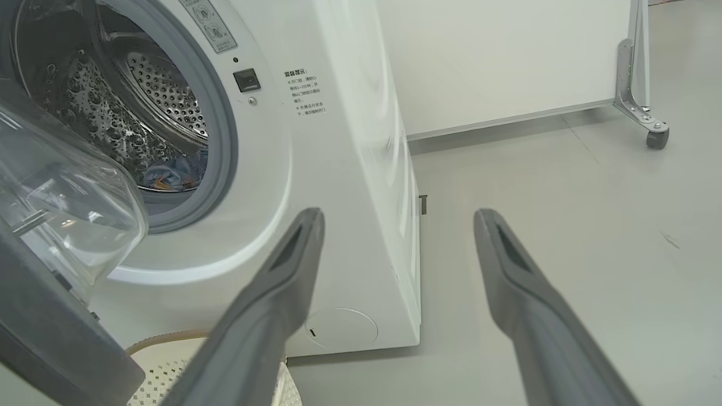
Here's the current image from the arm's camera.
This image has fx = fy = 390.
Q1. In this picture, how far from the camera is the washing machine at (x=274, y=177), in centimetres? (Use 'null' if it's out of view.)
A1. 43.5 centimetres

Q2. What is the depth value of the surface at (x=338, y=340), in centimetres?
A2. 55.8 centimetres

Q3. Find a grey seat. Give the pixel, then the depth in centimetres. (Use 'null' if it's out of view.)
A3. null

